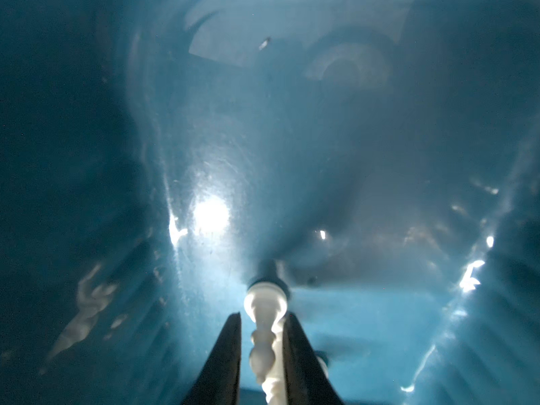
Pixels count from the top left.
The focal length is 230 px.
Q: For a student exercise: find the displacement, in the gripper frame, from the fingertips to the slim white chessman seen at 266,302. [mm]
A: right 2, up 3, forward 9
